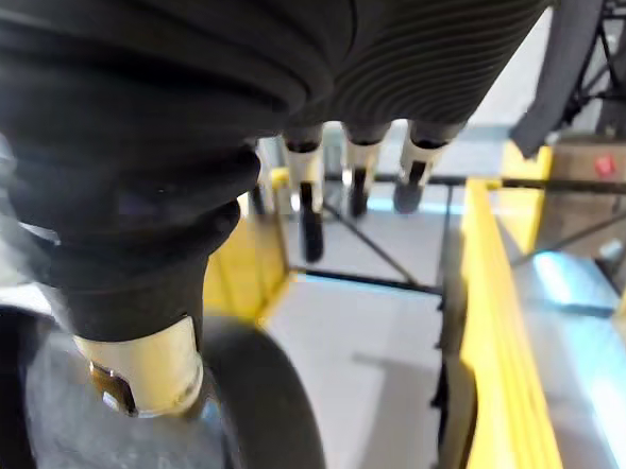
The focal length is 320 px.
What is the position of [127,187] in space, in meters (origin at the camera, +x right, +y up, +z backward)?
(-0.031, 0.008, -0.055)

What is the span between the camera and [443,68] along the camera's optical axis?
76 mm

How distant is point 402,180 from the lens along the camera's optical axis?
159 millimetres

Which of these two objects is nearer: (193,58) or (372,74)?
(193,58)

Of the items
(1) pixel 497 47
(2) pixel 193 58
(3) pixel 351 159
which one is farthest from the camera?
(3) pixel 351 159

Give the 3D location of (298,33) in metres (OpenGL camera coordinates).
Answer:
(-0.002, 0.034, -0.056)

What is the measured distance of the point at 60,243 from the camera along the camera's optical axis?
0.207ft

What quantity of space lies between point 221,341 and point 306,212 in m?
0.083

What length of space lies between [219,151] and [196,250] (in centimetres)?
2.5

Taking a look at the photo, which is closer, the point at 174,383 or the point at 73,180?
the point at 73,180

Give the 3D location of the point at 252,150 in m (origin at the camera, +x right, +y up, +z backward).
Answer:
(-0.014, 0.020, -0.077)

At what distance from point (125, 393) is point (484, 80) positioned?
0.421 feet

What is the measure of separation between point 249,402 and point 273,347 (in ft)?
0.117

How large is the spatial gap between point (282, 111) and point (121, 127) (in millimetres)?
34

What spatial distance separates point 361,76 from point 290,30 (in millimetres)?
29

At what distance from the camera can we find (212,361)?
161 millimetres

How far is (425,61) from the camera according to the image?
7.3 centimetres

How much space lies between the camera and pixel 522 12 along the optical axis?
0.065 meters

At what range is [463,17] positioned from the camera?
0.063 m

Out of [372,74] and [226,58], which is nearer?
[226,58]

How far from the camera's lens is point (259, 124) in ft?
0.220

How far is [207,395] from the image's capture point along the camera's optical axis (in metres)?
0.154

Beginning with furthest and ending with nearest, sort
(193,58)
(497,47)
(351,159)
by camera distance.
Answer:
(351,159) → (497,47) → (193,58)
